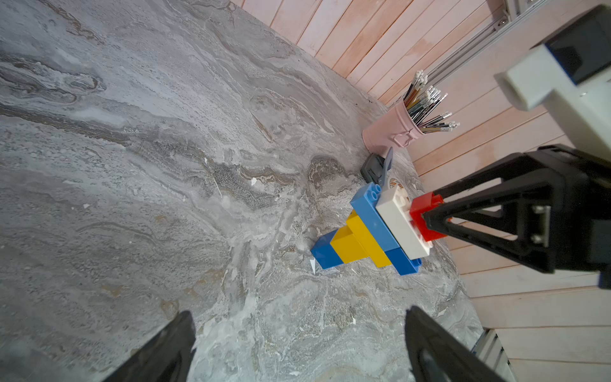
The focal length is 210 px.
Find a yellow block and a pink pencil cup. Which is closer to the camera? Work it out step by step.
Yellow block: pixel (374, 251), depth ≈ 23.0 cm
Pink pencil cup: pixel (393, 131), depth ≈ 47.7 cm
Depths: 23.0 < 47.7
Closer: yellow block
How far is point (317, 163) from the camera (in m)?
0.377
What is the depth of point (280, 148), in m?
0.334
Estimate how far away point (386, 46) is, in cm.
57.8
